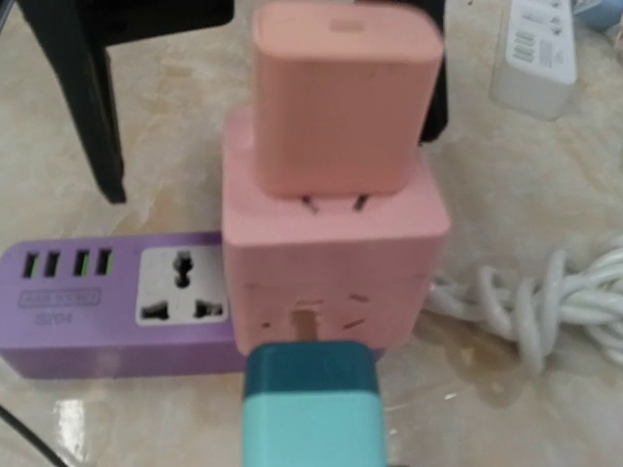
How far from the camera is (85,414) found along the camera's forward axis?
0.584ft

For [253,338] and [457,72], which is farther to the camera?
[457,72]

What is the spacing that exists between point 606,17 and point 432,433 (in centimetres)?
37.3

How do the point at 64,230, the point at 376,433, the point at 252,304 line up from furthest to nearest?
the point at 64,230
the point at 252,304
the point at 376,433

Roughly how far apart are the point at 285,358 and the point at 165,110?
0.230m

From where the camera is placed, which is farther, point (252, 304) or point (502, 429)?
point (502, 429)

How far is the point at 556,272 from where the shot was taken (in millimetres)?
177

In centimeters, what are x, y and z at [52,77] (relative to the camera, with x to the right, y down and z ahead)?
(-17.1, -10.5, 30.4)

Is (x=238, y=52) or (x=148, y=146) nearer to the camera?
(x=148, y=146)

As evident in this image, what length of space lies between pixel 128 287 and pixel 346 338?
84 millimetres

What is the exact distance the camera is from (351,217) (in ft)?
0.410

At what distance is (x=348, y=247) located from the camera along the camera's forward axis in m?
0.124

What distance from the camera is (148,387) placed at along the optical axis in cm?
18.7

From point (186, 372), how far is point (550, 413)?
150 mm

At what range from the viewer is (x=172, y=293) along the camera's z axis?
17.9cm

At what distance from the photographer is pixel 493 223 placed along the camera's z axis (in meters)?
0.248

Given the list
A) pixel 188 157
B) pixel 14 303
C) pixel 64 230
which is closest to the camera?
pixel 14 303

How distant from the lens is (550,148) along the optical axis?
0.287 metres

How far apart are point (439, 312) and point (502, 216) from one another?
7.9cm

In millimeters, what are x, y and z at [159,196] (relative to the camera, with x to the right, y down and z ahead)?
(-75, -19, 246)

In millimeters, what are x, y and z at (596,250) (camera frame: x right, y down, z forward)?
(154, 9, 241)

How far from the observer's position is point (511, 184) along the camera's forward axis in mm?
266

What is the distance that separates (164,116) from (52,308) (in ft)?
0.488
